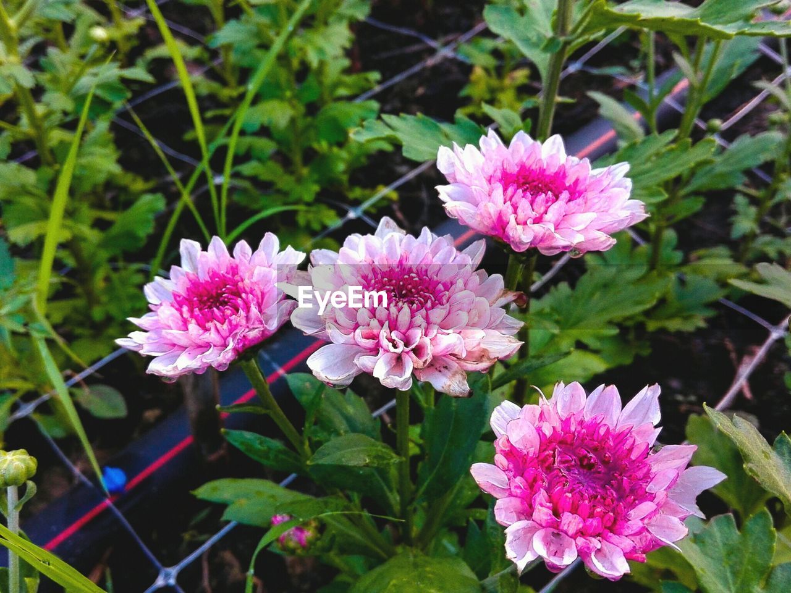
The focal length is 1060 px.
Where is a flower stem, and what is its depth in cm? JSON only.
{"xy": [405, 462], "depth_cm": 31.6}
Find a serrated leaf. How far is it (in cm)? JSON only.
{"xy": [419, 133], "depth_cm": 36.3}
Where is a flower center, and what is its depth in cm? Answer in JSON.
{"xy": [590, 474], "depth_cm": 26.6}
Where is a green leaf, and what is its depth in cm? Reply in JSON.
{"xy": [58, 211], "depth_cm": 34.6}
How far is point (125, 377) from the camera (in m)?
0.48
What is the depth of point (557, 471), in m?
0.26
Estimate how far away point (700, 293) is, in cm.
47.7
